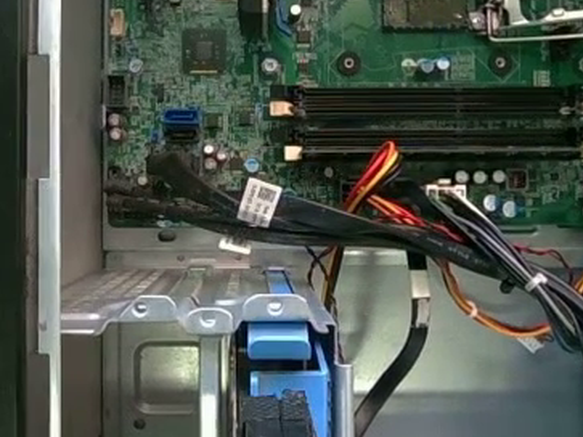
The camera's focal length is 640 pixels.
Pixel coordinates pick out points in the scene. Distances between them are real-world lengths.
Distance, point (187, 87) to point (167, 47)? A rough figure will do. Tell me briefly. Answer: That's roughly 1 inch.
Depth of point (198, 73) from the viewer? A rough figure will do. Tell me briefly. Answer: It's 12 inches away.
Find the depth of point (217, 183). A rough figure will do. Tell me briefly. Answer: Its depth is about 12 inches.
